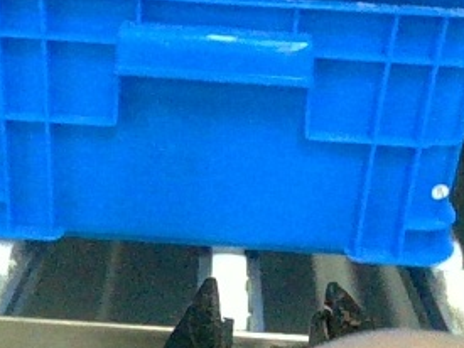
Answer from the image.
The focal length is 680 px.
grip width for the handle: 2.7 cm.
approx. length of the handle: 9.7 cm.
